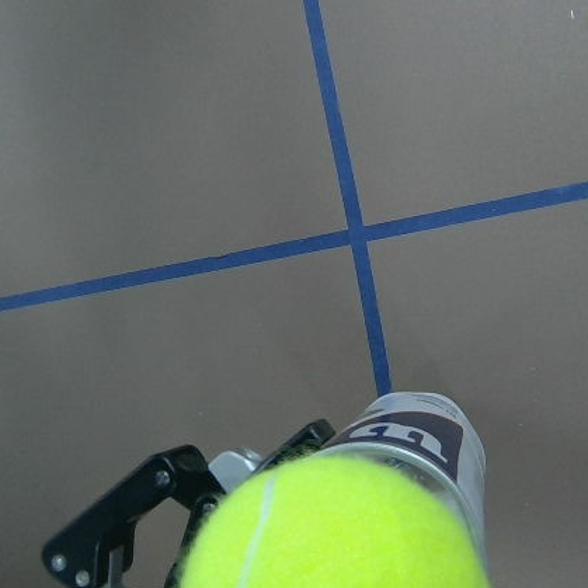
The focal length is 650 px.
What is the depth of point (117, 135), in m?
0.465
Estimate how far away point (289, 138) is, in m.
0.431
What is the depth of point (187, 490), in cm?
21.6
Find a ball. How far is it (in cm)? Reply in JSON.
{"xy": [323, 529], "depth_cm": 12.6}
